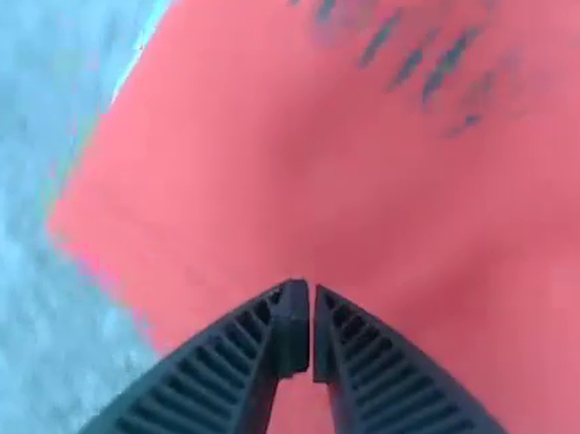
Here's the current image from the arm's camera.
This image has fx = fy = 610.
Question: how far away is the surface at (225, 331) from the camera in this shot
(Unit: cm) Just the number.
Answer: 11.6

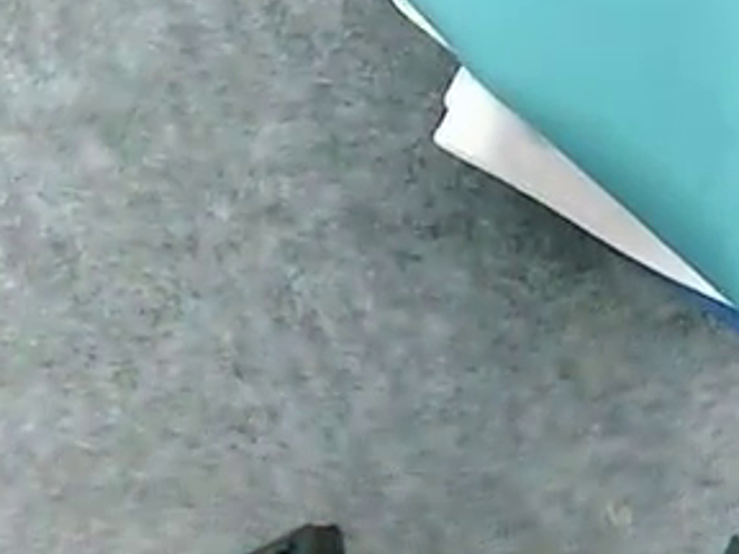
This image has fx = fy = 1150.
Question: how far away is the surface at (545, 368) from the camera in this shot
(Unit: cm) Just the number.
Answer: 26.7

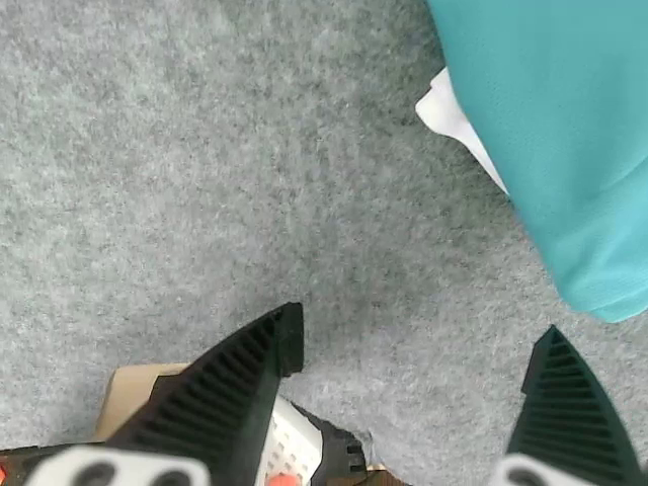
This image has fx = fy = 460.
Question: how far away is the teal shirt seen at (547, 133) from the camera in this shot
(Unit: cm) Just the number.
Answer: 12.9

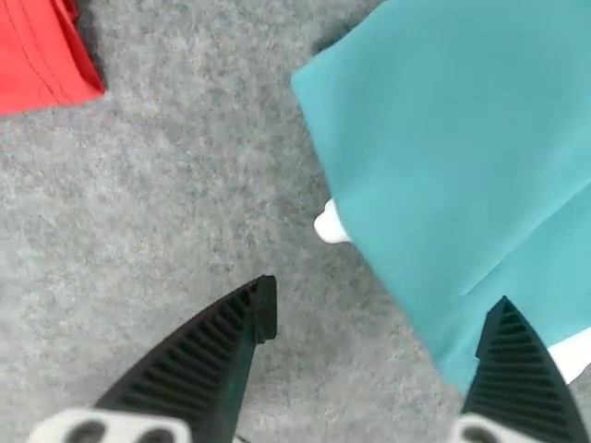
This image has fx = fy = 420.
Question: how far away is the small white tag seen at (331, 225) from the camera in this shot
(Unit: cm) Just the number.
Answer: 16.8

